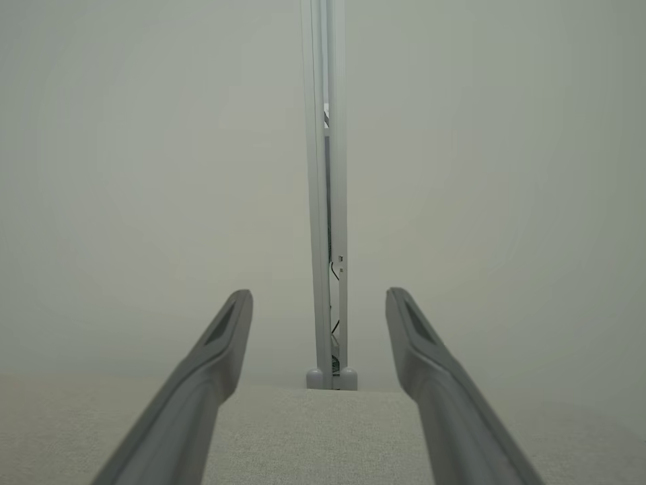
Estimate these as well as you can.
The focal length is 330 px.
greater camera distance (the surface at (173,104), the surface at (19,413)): the surface at (173,104)
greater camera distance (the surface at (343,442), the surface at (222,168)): the surface at (222,168)
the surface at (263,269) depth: 72 cm
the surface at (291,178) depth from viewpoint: 68 cm
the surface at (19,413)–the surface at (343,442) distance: 42 cm
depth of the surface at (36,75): 67 cm
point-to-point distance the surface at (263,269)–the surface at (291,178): 20 cm
